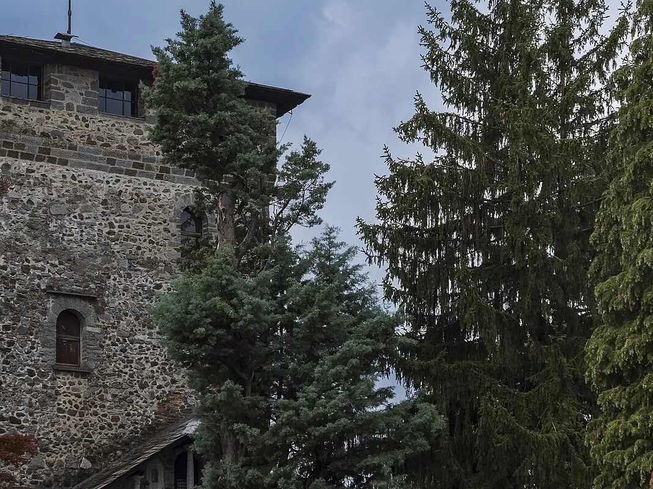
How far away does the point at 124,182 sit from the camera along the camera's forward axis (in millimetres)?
25221

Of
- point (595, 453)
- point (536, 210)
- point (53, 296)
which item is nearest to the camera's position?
point (595, 453)

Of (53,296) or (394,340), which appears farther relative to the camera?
(53,296)

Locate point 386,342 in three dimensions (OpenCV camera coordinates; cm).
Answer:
(94, 152, 1961)

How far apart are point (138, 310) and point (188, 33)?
6502 mm

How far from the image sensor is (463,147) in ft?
69.0

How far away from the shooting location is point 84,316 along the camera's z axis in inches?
958

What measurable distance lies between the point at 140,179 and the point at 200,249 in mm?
4857

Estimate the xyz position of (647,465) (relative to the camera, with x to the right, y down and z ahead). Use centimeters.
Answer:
(408, 282, 1611)

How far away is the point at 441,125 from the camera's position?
21.3 m

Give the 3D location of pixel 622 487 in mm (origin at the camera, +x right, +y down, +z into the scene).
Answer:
(3887, 3192, 16606)

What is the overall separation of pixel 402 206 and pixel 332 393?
3.97 m

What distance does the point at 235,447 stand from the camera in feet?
62.9

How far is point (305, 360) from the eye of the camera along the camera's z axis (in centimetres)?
1954

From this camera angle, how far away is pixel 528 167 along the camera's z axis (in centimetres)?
2043

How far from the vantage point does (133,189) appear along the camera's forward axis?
2528 cm

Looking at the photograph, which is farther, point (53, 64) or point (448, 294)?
point (53, 64)

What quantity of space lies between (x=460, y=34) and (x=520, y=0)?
1154mm

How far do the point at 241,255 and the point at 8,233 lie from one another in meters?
5.86

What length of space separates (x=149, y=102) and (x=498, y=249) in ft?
20.5

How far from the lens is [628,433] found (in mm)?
16676

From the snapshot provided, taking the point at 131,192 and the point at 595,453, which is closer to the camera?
the point at 595,453

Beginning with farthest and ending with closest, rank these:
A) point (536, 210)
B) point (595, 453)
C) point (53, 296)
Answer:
point (53, 296)
point (536, 210)
point (595, 453)
